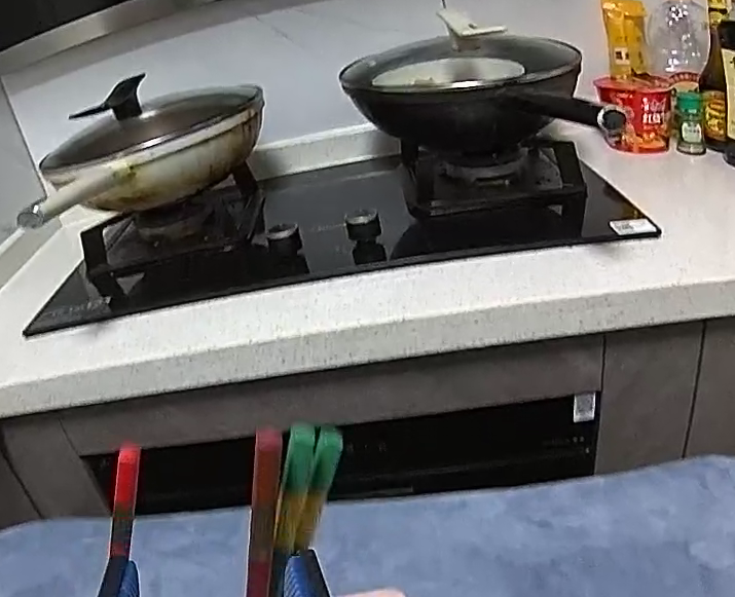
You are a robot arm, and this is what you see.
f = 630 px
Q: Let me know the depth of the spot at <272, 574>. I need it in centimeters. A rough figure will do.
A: 19
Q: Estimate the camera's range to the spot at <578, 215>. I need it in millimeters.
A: 715
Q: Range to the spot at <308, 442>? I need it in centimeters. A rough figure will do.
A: 19
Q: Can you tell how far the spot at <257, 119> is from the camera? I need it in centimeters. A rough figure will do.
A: 82
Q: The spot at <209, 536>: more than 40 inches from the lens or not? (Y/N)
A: N.
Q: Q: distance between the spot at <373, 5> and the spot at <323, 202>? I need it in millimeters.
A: 381
